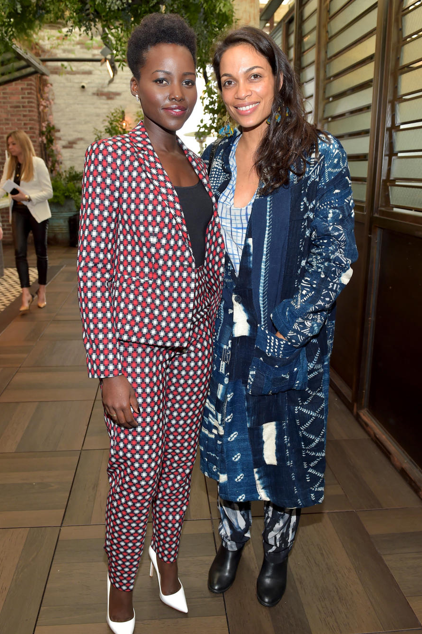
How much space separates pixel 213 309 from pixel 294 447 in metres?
0.47

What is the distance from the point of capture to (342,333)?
3301mm

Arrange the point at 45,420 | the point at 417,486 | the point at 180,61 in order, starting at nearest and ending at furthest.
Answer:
the point at 180,61, the point at 417,486, the point at 45,420

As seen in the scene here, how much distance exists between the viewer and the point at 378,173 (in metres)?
2.70

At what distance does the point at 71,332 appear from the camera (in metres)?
4.55

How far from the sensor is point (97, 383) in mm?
3481

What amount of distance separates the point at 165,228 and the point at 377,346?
5.85 feet

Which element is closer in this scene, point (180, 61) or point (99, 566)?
point (180, 61)

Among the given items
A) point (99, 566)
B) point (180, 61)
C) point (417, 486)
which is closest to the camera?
point (180, 61)

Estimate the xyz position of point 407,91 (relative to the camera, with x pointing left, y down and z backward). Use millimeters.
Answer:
(-853, -978, -2420)

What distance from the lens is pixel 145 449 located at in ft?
4.67

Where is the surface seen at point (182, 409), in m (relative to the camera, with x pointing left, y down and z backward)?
(0.08, 0.25, -1.52)

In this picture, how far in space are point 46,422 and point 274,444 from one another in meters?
1.78

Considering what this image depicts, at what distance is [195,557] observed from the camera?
200 cm

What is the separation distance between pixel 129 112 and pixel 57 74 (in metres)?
1.45

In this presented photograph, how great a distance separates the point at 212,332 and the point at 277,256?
0.27m

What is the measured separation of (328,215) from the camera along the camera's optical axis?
1428mm

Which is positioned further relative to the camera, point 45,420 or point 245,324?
point 45,420

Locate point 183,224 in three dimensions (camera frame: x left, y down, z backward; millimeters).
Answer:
(63, -216, -1304)

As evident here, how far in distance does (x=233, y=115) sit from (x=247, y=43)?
175 millimetres

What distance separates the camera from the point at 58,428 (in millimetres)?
2939

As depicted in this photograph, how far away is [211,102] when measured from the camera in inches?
145
